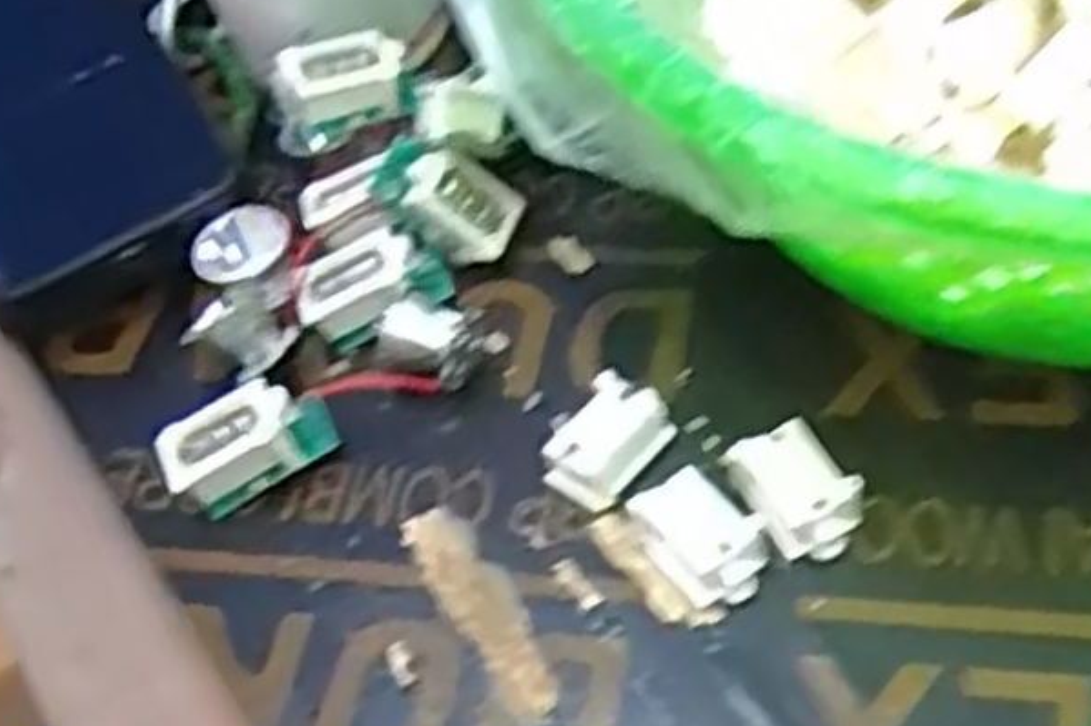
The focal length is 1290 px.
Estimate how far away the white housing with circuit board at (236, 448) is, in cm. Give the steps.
Opposite edges: (167, 490), (325, 402)
Physical span ~ 4.2 cm
Span in the image = sqrt((325 - 167)**2 + (490 - 402)**2) = 181 px
Distance from the camera = focal length * physical span / span in the image = 1290 * 4.2 / 181 = 29.9 cm
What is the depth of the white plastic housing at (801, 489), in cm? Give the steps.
Opposite edges: (742, 438), (830, 560)
Physical span ~ 3.3 cm
Span in the image = sqrt((830 - 742)**2 + (560 - 438)**2) = 150 px
Distance from the camera = focal length * physical span / span in the image = 1290 * 3.3 / 150 = 28.4 cm
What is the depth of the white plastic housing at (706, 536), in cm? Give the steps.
Opposite edges: (653, 487), (755, 594)
Physical span ~ 3.2 cm
Span in the image = sqrt((755 - 653)**2 + (594 - 487)**2) = 148 px
Distance from the camera = focal length * physical span / span in the image = 1290 * 3.2 / 148 = 27.9 cm
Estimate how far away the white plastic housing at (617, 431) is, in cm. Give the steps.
Opposite edges: (652, 387), (567, 498)
Physical span ~ 3.2 cm
Span in the image = sqrt((652 - 567)**2 + (498 - 387)**2) = 140 px
Distance from the camera = focal length * physical span / span in the image = 1290 * 3.2 / 140 = 29.5 cm
